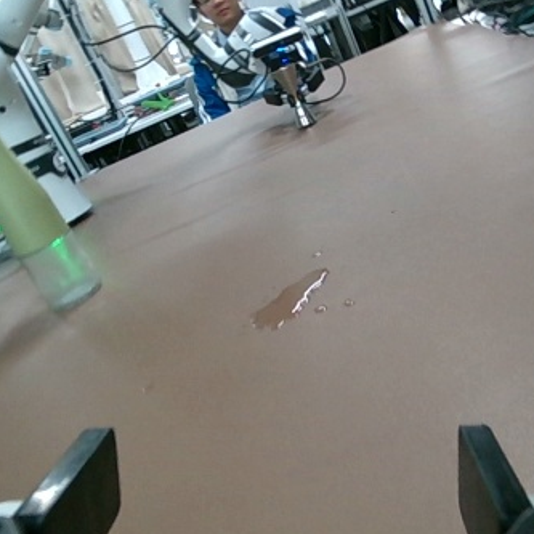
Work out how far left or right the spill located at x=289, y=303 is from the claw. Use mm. 22 mm to the left
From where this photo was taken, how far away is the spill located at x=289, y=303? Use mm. 553 mm
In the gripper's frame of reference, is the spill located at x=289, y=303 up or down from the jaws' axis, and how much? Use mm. 68 mm down
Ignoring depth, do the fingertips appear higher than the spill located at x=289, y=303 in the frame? no
